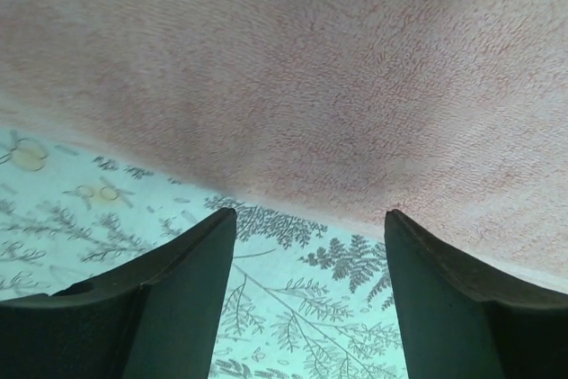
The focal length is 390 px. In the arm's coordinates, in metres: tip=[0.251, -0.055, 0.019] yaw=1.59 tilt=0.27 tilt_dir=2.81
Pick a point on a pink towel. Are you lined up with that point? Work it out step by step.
Pink towel: at (450, 84)
Spot straight below the gripper: (306, 190)
Gap right in the image ≈ 0.053 m
Gap up in the image ≈ 0.046 m
Image right, in the arm's axes = (cos(yaw), sin(yaw)) = (cos(1.59), sin(1.59)) = (-0.019, 1.000)
Image up, in the arm's axes = (-sin(yaw), cos(yaw)) = (-1.000, -0.019)
Move = gap right × image right + gap up × image up = 0.053 × (-0.019, 1.000) + 0.046 × (-1.000, -0.019) = (-0.047, 0.052) m
Goal = tip + move = (0.251, -0.055) + (-0.047, 0.052) = (0.204, -0.003) m
Length of the move = √((-0.047)² + 0.052²) = 0.070 m
Lined up (within 0.02 m)? 0.070 ≥ 0.02, so no
